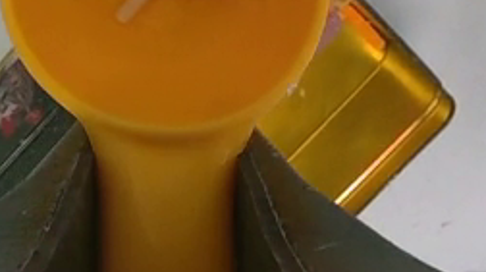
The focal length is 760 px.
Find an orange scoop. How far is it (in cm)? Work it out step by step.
Position in the image: (170, 89)
Edge pixels: (20, 53), (311, 53)
Size in pixels = 311 - 20 = 291 px
Actual size: about 4.8 cm
Distance from the camera = focal length * actual size / size in pixels = 760 * 4.8 / 291 = 12.5 cm
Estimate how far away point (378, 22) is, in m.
0.307
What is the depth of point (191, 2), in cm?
14.4
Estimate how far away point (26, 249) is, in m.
0.081
